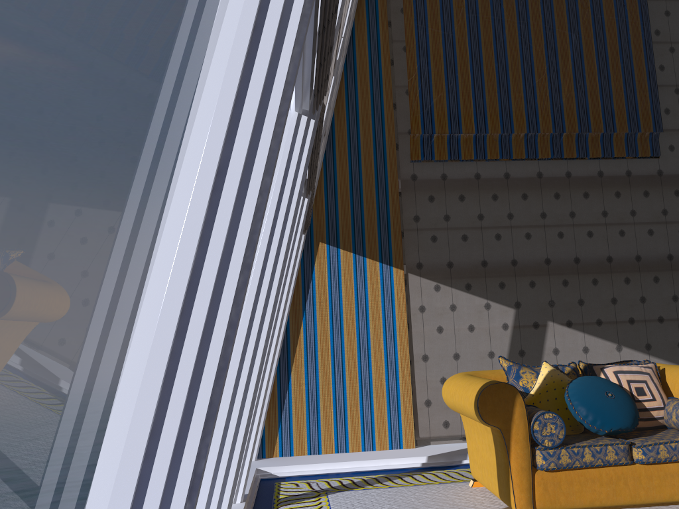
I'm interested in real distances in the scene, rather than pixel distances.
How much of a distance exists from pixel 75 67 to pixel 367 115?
19.9 meters

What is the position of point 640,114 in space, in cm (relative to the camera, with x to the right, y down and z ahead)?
(299, -151, 611)

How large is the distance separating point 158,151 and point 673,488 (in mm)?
20517

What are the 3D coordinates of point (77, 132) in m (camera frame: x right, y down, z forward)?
(-9.97, -4.64, 21.32)

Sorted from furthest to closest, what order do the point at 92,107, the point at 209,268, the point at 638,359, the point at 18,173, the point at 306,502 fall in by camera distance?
1. the point at 92,107
2. the point at 18,173
3. the point at 638,359
4. the point at 306,502
5. the point at 209,268

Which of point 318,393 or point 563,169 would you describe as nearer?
point 318,393

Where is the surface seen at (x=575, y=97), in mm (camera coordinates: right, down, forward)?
(2307, -1689, 6067)

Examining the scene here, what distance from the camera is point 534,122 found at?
5984mm

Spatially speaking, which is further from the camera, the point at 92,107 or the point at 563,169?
the point at 92,107

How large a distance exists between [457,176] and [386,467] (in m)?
2.90

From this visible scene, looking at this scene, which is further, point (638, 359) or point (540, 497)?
point (638, 359)

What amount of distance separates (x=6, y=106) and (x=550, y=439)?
2255 centimetres

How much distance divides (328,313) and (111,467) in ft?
9.36

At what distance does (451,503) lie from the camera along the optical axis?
3945 millimetres

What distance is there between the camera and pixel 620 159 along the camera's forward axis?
20.1 feet

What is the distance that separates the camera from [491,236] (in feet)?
19.5

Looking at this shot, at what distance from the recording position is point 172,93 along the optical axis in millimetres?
21843

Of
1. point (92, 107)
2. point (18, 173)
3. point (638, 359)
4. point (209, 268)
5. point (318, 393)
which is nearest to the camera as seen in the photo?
point (209, 268)

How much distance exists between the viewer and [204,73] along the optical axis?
3.34 m

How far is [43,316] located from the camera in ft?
63.8

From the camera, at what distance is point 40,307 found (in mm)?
19491

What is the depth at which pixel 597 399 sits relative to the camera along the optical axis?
372cm

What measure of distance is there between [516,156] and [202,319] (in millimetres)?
5429
